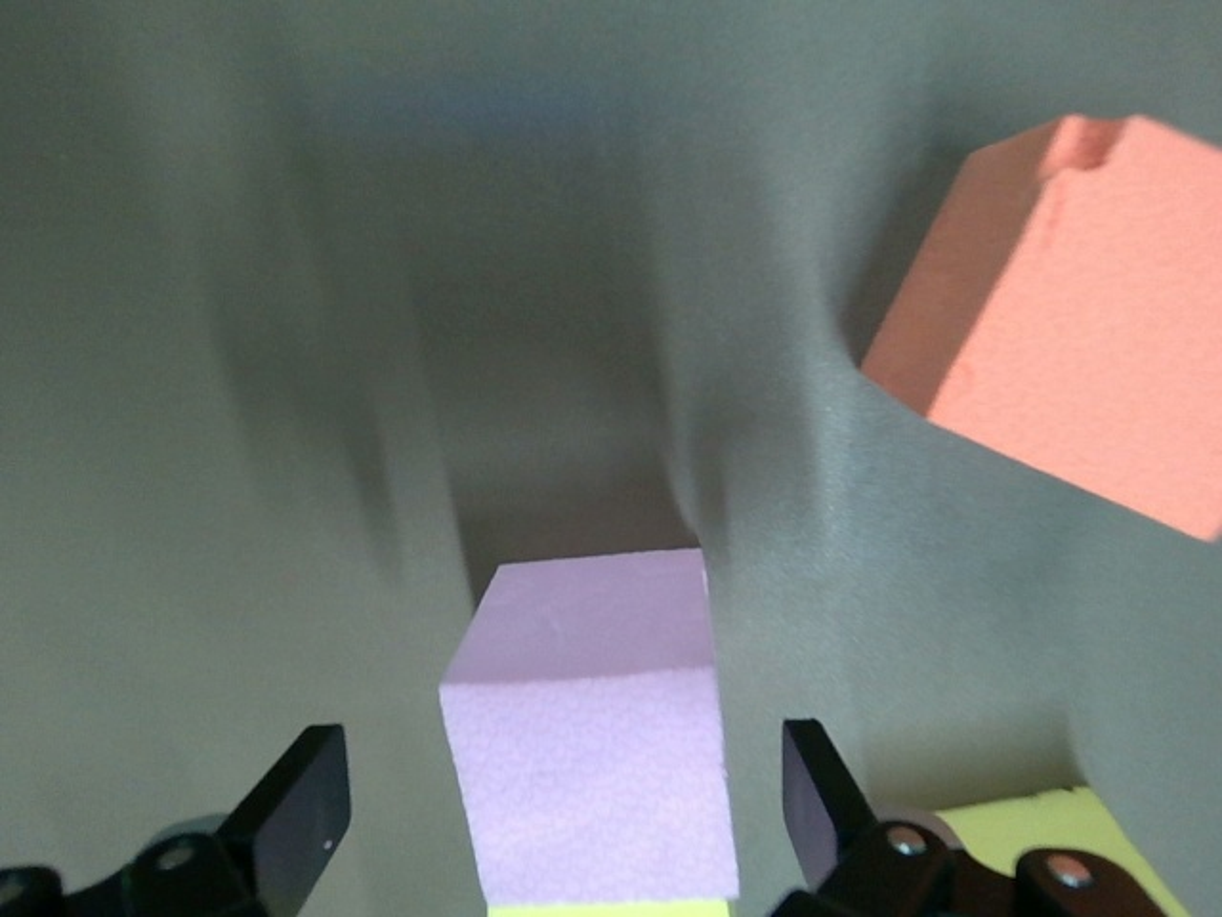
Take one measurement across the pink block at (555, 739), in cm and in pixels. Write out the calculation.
Real size ≈ 5.6 cm
Edge pixels: (451, 751), (721, 722)
Apparent size = √((721 − 451)² + (751 − 722)²) = 272 px
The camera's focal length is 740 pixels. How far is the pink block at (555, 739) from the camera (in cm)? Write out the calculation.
Depth = focal length × real size / apparent size = 740 × 5.6 / 272 = 15.2 cm
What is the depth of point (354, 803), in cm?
24.1
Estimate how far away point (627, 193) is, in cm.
18.8
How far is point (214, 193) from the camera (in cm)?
19.7
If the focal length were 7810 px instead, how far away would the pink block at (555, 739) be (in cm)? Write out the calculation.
Depth = focal length × real size / apparent size = 7810 × 5.6 / 272 = 160.8 cm
